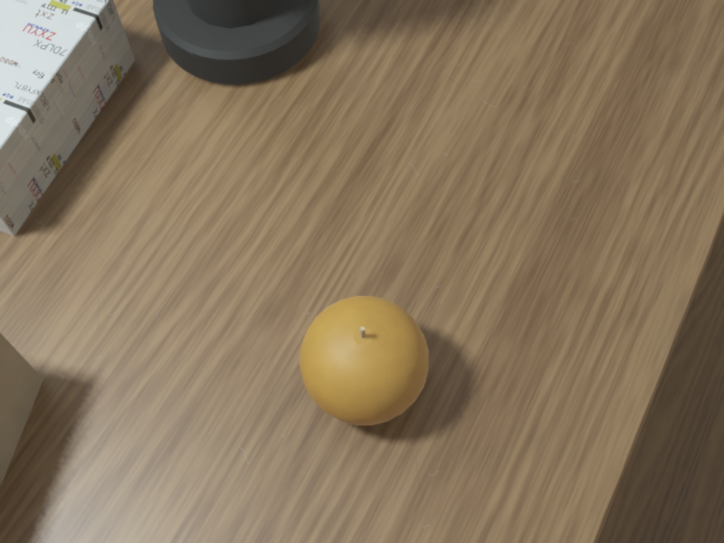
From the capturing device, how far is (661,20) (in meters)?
0.685

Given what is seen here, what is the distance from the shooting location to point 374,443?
538mm

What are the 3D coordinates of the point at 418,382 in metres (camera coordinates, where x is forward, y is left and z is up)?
(0.507, -0.032, -0.062)

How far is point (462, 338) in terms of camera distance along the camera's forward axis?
0.568 m

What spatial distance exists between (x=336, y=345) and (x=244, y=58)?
0.247 meters

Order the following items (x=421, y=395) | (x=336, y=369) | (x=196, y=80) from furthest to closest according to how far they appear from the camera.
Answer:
1. (x=196, y=80)
2. (x=421, y=395)
3. (x=336, y=369)

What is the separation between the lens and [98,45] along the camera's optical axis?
0.625 m

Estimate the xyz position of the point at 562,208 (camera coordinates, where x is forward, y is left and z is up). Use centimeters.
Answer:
(61.0, -13.5, 4.2)

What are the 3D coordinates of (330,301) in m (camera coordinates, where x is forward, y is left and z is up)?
(0.582, 0.020, -0.019)

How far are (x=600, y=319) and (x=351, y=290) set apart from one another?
0.521ft

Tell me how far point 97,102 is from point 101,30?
0.174 ft

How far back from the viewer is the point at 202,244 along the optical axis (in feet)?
1.980

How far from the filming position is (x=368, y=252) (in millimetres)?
598

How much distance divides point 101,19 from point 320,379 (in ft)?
0.995

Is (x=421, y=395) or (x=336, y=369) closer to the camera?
(x=336, y=369)

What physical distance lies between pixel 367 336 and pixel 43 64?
11.36 inches

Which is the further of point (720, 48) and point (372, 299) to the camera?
point (720, 48)

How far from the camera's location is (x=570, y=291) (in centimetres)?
58.1

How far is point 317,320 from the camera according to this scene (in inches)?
20.27

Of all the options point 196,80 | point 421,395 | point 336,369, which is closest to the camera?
point 336,369

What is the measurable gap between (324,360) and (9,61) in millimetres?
298

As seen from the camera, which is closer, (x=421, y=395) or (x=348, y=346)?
(x=348, y=346)

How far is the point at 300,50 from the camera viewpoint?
0.662 metres
